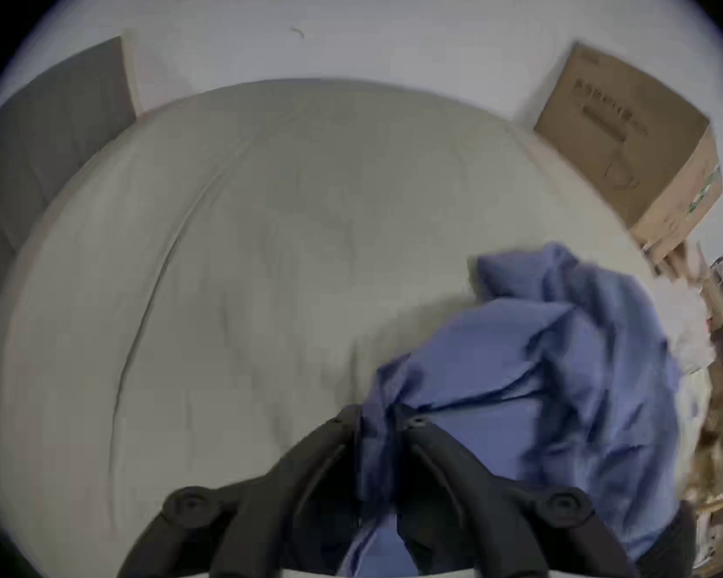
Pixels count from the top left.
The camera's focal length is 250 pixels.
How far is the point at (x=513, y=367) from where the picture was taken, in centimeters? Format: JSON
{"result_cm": 13.9}
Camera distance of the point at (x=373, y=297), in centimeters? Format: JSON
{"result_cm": 16.3}
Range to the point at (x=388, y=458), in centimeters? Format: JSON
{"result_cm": 8.5}
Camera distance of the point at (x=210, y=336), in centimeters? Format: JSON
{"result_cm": 13.3}
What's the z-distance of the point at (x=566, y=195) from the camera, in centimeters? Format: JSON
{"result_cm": 35.2}
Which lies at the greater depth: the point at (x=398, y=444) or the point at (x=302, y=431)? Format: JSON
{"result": "point at (x=302, y=431)"}
